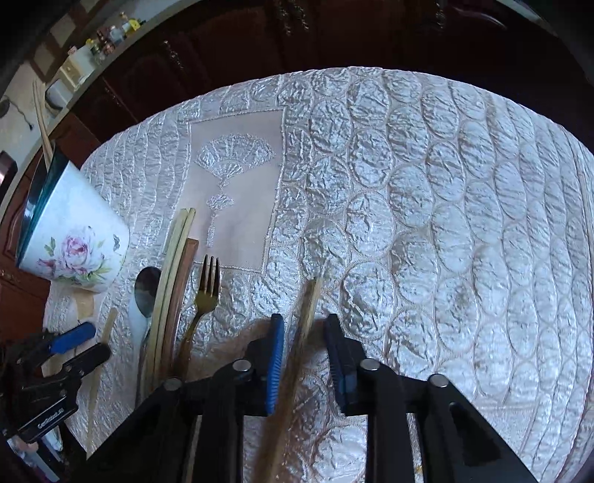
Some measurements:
[request] Note to self: check how much farther the brown chopstick located at <308, 308> is from the camera than the spot at <347, 351>.
[reply] 4.0 cm
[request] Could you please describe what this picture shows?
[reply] A gripper is positioned over a table with a shiny quilted cover, where chopsticks, a spoon, a fork and a floral container are laid out, with dark kitchen cabinets behind.
[request] Is the spot at <158, 99> at a shallower depth than the quilted cream tablecloth located at <427, 193>? Reply YES or NO.
[reply] NO
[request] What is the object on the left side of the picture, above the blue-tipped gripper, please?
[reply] It is a white container decorated with pink flowers, with utensils standing in it.
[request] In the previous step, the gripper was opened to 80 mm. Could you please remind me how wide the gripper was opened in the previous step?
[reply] The gripper was opened to 80 mm.
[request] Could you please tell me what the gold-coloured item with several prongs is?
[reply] A fork
[request] Which is nearer in depth, the spot at <240, 373> or the spot at <307, 320>?
[reply] the spot at <240, 373>
